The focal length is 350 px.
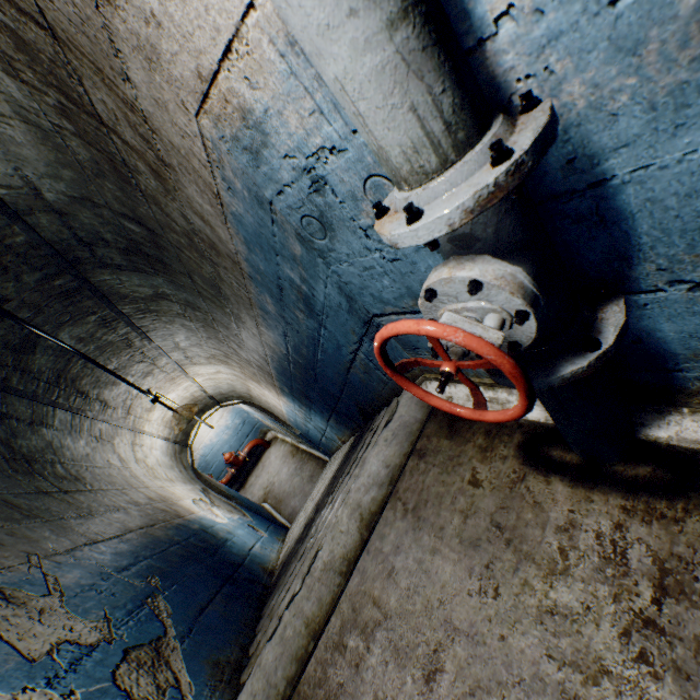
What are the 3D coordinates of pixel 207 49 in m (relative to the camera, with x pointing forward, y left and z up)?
(0.92, 0.37, 0.79)

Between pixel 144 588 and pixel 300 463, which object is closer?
pixel 144 588

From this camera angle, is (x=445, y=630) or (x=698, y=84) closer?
(x=698, y=84)

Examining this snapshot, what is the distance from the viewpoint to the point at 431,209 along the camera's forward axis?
650mm

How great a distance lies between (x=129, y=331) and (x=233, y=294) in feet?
4.76

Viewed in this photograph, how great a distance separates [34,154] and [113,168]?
0.33 metres

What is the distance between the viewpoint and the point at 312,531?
8.44ft

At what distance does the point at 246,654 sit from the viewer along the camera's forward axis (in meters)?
2.01

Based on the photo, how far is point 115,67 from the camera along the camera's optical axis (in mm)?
1153

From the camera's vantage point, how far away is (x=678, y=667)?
2.74 ft

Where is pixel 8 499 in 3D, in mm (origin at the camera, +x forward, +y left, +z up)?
(2006, 1959, -856)

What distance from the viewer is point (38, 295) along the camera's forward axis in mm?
2285

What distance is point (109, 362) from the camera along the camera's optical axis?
3.26 metres

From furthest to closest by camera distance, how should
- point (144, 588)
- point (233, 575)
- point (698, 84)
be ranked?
point (233, 575) > point (144, 588) > point (698, 84)

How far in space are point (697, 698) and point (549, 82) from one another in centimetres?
134

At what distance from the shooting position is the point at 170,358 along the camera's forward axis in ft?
12.9

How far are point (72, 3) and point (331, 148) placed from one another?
35.0 inches

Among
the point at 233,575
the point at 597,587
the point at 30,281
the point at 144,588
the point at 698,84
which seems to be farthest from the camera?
the point at 233,575

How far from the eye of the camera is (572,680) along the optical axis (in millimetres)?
930

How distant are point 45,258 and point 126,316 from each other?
2.85 feet

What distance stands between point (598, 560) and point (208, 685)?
5.69 ft

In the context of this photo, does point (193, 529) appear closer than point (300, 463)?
Yes

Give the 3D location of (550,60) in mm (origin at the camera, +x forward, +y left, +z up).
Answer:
(585, -336, 484)
